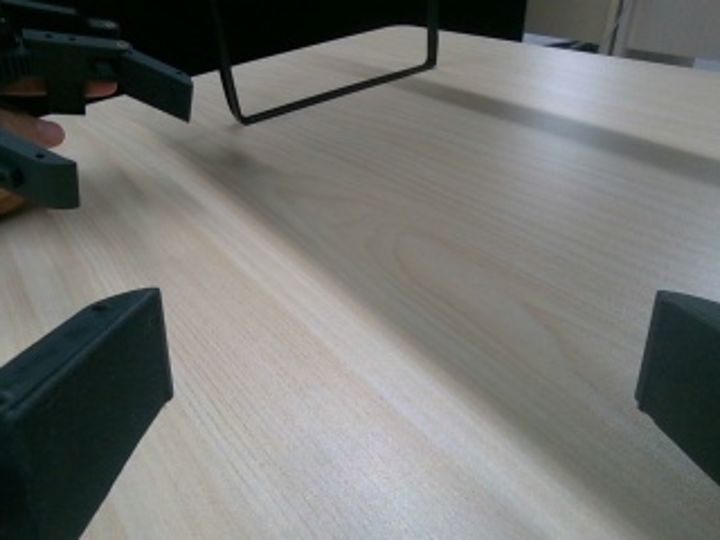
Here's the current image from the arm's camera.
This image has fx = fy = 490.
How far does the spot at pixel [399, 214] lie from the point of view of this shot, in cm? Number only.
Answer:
27.2
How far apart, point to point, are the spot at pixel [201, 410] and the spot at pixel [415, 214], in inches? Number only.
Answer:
6.0
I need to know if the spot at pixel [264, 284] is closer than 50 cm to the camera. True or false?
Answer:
True.
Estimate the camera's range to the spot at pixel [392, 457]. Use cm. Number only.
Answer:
15.5
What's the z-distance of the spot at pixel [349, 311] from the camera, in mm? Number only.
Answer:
212
